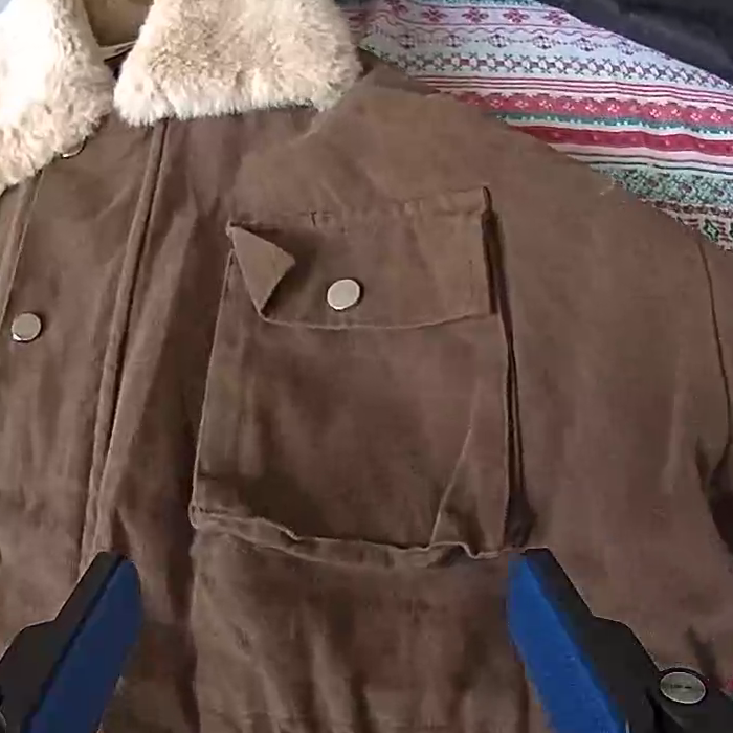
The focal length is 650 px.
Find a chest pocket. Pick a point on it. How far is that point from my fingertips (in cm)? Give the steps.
Where the fingertips would meet: at (330, 564), depth ≈ 12.9 cm
Chest pocket: at (361, 405), depth ≈ 23.6 cm
Ahead = object depth - fingertip depth = 23.6 - 12.9 = 10.7 cm
Right of the fingertips ≈ 1.2 cm
Down from the fingertips ≈ -3.0 cm
Distance = sqrt(ahead^2 + right^2 + down^2) = sqrt(10.7^2 + 1.2^2 + (-3.0)^2) = 11.2 cm
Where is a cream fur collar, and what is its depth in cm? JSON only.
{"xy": [232, 27], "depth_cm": 27.6}
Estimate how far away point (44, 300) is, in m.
0.278
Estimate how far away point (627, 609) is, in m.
0.183
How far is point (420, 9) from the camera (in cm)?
36.8
